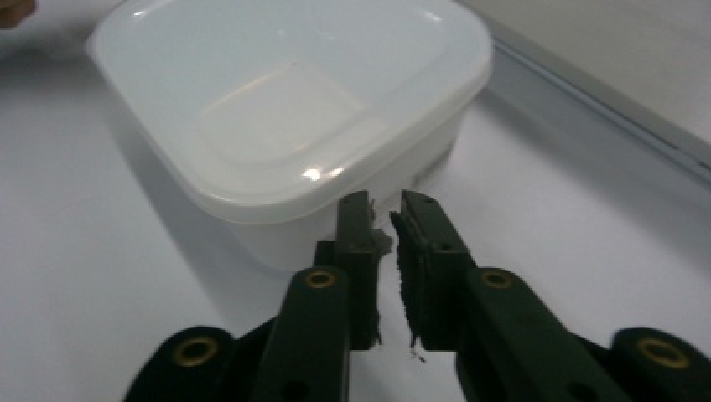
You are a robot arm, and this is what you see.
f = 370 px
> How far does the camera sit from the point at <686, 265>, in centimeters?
Around 14.4cm.
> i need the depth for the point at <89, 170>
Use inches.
Around 7.1in.
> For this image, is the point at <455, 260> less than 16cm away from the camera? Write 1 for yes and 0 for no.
1
